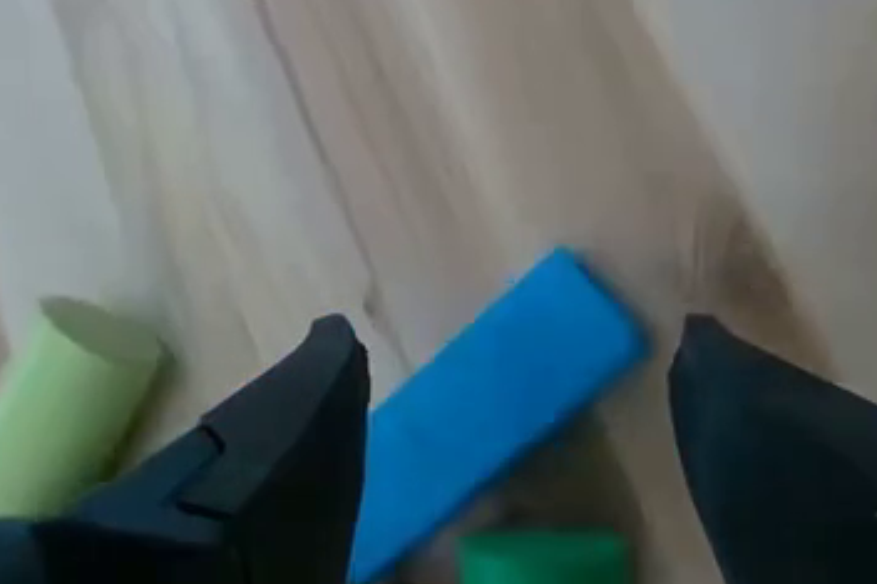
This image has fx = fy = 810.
The alignment correction needed for the blue block at (490,403) in the end effector's frame is one millimetre left and twenty-eight millimetres down.
The estimated depth of the blue block at (490,403) from the camera is one hundred fifty-one millimetres.
